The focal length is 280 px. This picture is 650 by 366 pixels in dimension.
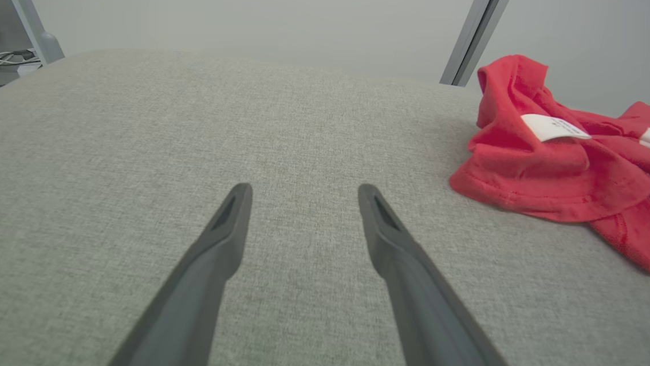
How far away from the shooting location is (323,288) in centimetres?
13.9

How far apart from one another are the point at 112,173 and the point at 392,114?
0.758ft

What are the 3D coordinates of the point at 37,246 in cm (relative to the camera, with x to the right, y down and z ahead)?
(-15.4, 3.4, 13.8)

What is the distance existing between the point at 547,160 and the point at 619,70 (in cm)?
68.4

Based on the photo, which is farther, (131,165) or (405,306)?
(131,165)

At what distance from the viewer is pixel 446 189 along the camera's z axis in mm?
196

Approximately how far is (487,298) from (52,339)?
0.671ft

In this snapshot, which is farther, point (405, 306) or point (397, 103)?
point (397, 103)

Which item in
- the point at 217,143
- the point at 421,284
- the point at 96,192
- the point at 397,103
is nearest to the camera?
the point at 421,284

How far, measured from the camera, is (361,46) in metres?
0.59

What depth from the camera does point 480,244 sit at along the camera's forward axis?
0.550ft

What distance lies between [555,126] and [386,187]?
11.2 cm

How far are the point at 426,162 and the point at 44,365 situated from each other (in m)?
0.24

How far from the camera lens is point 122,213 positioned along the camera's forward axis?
15.6 cm

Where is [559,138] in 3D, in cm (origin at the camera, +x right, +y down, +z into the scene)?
(14.2, -2.7, 16.9)

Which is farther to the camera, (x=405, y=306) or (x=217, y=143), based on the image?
(x=217, y=143)

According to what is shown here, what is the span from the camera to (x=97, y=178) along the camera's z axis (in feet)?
0.56

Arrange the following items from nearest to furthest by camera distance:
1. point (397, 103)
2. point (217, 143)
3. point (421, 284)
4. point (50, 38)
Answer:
1. point (421, 284)
2. point (217, 143)
3. point (397, 103)
4. point (50, 38)

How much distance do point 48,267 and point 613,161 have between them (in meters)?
0.33

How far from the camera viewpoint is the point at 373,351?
0.407 feet

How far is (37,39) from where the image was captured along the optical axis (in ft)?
2.10

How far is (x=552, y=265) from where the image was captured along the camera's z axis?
0.16m

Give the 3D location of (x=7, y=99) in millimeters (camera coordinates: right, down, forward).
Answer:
(-302, -79, 234)
